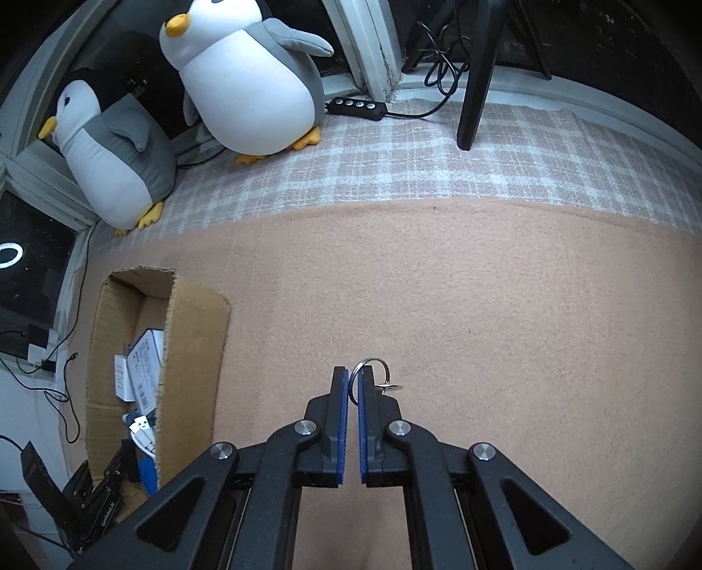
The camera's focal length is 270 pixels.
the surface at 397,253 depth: 19 cm
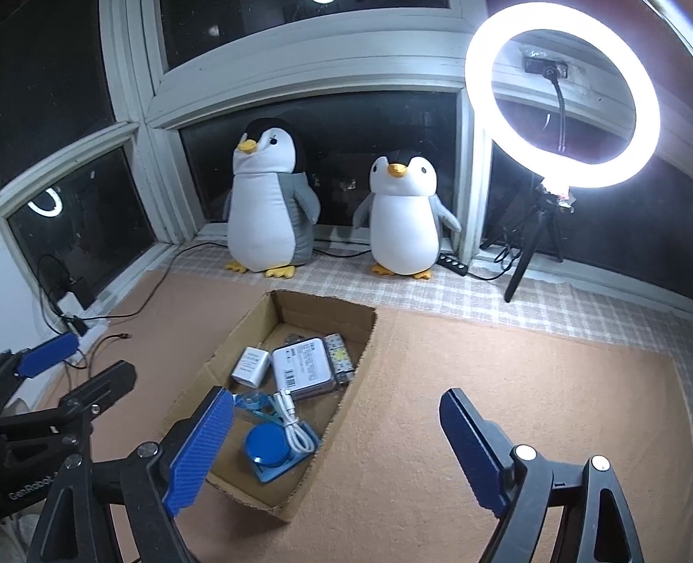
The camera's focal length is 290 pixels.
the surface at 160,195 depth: 64 cm
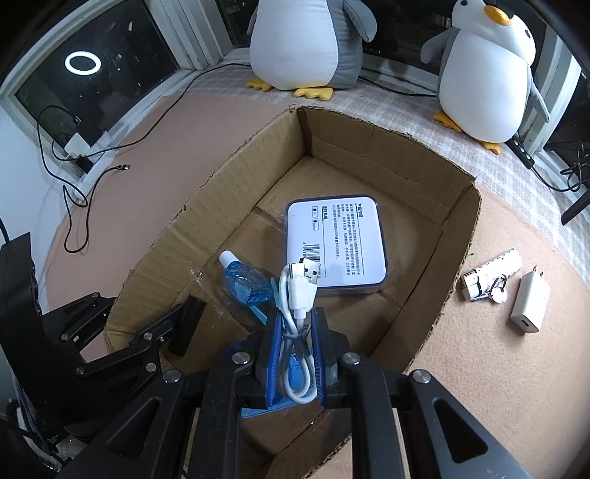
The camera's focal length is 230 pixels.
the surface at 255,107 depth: 29 cm
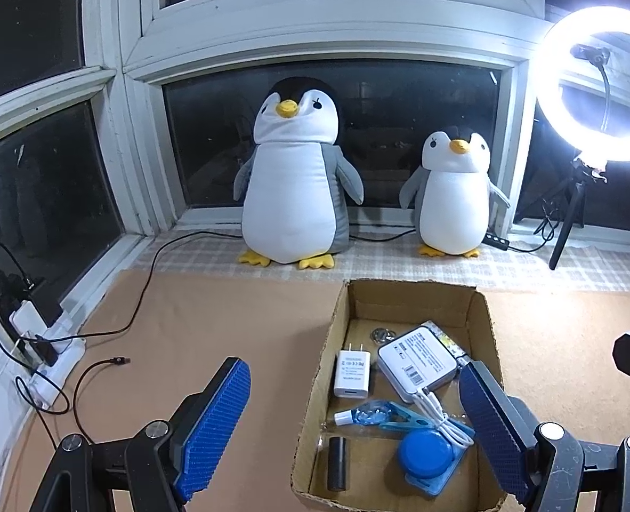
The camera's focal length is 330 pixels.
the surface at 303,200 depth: 49 cm
